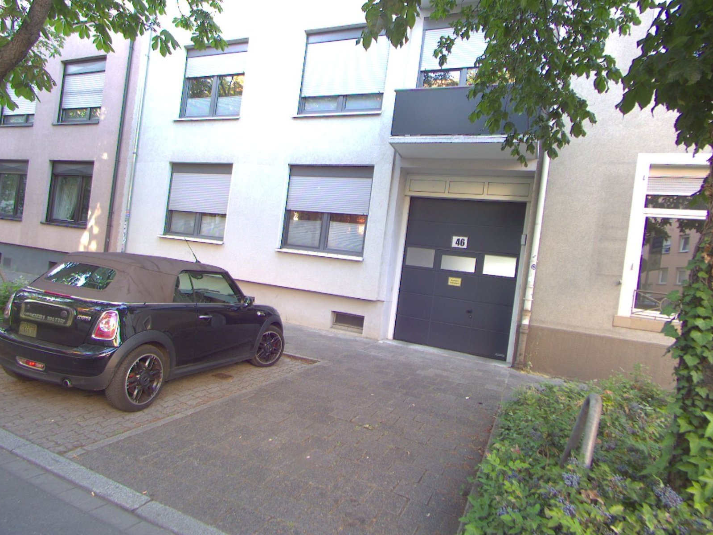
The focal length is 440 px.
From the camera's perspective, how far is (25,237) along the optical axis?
13730mm

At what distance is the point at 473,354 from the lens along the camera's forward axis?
8959 millimetres

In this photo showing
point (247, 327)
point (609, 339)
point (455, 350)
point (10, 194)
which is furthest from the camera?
point (10, 194)

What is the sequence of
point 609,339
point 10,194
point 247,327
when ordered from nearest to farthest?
1. point 247,327
2. point 609,339
3. point 10,194

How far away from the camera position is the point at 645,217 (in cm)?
761

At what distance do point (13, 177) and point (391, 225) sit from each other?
14393 millimetres

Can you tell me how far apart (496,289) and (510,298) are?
12.9 inches

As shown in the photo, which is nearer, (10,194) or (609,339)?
(609,339)

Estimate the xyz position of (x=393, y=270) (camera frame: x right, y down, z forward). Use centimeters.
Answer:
(80, 6, 945)

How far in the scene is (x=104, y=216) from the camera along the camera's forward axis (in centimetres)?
1236

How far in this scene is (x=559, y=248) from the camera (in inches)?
312

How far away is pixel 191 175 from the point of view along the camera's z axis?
11350 millimetres

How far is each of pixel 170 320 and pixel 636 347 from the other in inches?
282

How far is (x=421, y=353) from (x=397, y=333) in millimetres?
1222

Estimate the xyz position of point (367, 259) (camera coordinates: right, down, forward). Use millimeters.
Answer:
(230, -162, 9209)

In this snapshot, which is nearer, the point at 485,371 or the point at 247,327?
the point at 247,327

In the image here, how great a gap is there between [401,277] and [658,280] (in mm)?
4514

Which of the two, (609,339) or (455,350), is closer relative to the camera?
(609,339)

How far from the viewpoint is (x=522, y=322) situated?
8092 millimetres

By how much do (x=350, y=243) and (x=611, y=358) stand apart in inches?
207

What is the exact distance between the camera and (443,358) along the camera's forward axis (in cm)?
820

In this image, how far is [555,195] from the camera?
803 centimetres

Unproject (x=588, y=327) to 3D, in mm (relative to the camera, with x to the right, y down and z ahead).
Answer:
(3957, 995, 7672)
